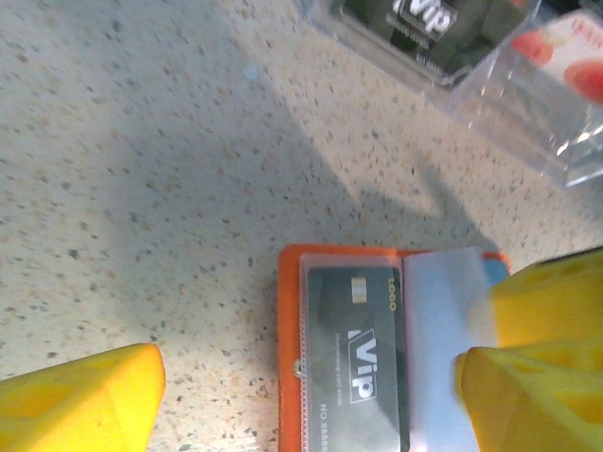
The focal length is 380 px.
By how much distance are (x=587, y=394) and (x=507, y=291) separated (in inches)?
3.06

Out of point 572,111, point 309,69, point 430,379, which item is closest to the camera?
point 430,379

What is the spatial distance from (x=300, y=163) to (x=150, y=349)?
126mm

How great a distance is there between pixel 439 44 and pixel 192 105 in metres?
0.136

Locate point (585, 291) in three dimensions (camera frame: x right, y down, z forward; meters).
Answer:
(0.096, 0.022, 0.127)

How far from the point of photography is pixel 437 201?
21.5cm

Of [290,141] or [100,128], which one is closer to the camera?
[100,128]

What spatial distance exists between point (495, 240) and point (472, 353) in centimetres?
15.6

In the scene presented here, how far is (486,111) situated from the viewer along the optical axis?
236mm

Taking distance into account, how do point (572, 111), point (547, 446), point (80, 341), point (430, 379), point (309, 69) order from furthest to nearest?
point (572, 111) > point (309, 69) > point (430, 379) > point (80, 341) > point (547, 446)

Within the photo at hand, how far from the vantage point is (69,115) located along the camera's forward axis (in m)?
0.164

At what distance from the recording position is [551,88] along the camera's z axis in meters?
0.238

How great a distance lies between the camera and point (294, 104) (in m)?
0.197

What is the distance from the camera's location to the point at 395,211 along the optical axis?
8.12 inches

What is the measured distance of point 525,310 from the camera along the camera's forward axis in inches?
5.41

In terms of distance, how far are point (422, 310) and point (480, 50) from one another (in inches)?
5.60

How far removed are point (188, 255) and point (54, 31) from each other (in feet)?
0.374

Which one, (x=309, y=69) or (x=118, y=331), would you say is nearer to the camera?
(x=118, y=331)

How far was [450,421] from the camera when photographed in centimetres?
17.8

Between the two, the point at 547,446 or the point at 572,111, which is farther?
the point at 572,111

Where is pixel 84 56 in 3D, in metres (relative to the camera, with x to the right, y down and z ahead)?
(-0.096, -0.075, 0.169)

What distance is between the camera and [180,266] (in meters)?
0.169

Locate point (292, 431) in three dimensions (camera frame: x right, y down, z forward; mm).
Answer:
(-3, 80, 148)
